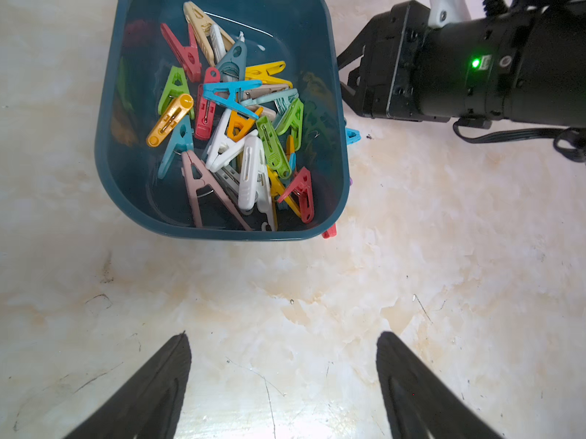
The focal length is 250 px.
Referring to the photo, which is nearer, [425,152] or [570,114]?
[570,114]

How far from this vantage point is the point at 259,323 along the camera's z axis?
7.92 inches

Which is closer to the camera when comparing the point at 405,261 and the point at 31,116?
the point at 31,116

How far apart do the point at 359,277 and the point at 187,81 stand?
241 millimetres

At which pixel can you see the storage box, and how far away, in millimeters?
(104,152), 122 millimeters

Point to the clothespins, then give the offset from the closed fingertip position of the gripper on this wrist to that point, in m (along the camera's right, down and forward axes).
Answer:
[230, 125], offset (-0.047, -0.121, 0.104)

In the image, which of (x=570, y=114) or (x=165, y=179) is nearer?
(x=570, y=114)

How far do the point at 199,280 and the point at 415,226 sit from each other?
0.248 meters

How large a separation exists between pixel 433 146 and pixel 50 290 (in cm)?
43.1

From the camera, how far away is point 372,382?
23.2 cm

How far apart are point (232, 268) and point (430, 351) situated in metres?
0.222

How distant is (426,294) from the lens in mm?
284

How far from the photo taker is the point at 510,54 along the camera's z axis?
0.459 ft

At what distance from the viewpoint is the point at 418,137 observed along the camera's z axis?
34.8 cm

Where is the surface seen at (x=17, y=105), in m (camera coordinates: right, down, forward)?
(-0.200, -0.077, 0.163)

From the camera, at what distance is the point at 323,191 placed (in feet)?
0.674

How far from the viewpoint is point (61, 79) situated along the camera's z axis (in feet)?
0.585

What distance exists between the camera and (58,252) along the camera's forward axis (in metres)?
0.156

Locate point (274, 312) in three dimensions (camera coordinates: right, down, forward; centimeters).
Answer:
(-1.7, 7.3, 20.8)
